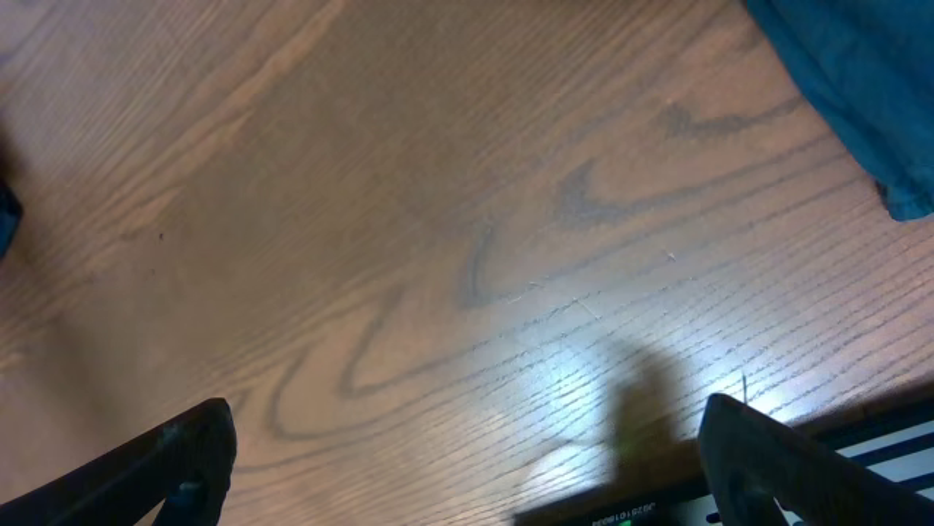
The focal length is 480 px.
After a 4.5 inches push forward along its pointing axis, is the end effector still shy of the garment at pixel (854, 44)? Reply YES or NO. YES.
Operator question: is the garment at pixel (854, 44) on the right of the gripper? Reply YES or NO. YES.
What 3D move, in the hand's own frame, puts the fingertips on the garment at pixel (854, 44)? Right 7.4 inches, up 2.8 inches, forward 7.1 inches.
